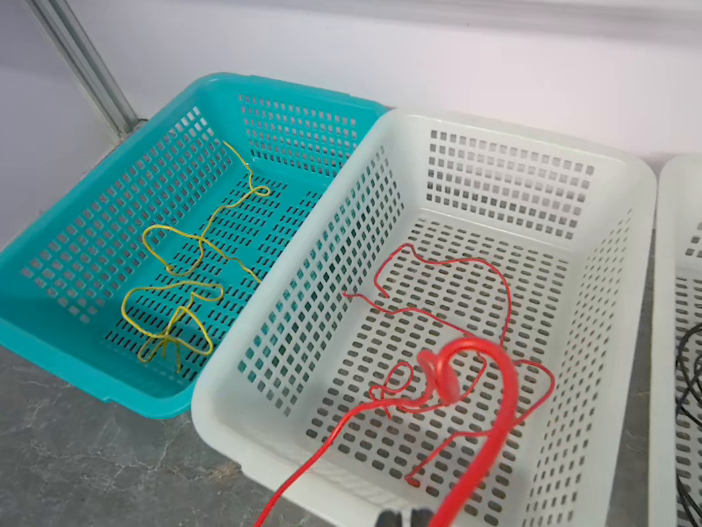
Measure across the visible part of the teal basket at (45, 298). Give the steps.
True size ~ 35.8 cm
Edges: (59, 377), (257, 77)
Size in pixels = sqrt((257 - 59)**2 + (377 - 77)**2) = 359 px
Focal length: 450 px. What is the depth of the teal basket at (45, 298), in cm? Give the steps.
Distance = focal length * true size / size in pixels = 450 * 35.8 / 359 = 44.9 cm
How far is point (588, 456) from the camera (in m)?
0.26
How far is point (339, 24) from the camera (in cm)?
48.3
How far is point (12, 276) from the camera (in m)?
0.40
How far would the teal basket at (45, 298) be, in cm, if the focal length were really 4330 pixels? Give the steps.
Distance = focal length * true size / size in pixels = 4330 * 35.8 / 359 = 431.8 cm
